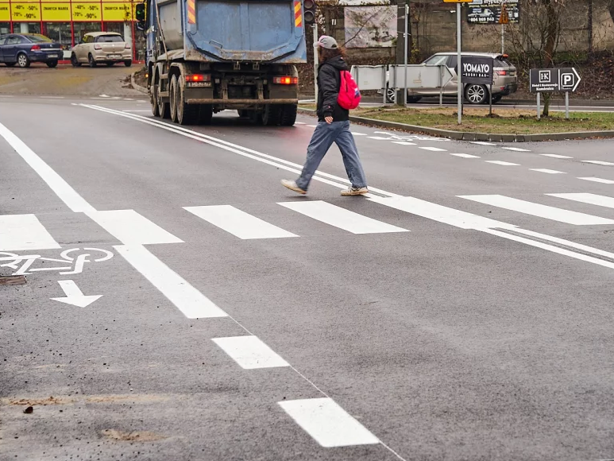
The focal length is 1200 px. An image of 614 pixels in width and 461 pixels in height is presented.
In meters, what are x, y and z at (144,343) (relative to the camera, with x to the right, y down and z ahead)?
(-0.92, 0.64, 6.89)

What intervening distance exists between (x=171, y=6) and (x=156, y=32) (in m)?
2.01

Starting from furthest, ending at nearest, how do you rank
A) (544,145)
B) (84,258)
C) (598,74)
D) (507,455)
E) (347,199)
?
(598,74) → (544,145) → (347,199) → (84,258) → (507,455)

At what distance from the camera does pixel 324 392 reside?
578 centimetres

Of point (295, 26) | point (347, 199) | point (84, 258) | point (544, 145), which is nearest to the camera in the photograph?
point (84, 258)

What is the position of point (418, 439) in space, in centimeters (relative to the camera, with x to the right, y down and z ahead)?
(47, 87, 502)

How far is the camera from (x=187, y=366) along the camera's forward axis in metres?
6.34

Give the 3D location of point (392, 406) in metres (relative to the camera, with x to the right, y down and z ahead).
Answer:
(0.39, 0.81, 5.51)

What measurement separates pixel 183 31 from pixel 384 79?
8.95 metres

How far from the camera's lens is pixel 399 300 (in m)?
7.97

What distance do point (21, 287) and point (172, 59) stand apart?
59.9 ft

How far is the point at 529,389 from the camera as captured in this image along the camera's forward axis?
18.8 ft

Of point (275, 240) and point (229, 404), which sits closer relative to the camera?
point (229, 404)

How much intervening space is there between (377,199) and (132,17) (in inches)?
1901

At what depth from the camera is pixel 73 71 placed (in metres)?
52.5

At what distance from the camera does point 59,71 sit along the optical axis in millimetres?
53058

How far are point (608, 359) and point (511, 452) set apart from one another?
165 centimetres

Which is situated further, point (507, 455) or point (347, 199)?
point (347, 199)

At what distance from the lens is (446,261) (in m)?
9.48

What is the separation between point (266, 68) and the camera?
25.9 meters

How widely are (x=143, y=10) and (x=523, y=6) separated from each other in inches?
364

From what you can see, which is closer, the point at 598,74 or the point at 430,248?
the point at 430,248

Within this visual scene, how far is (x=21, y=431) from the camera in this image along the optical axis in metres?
5.29
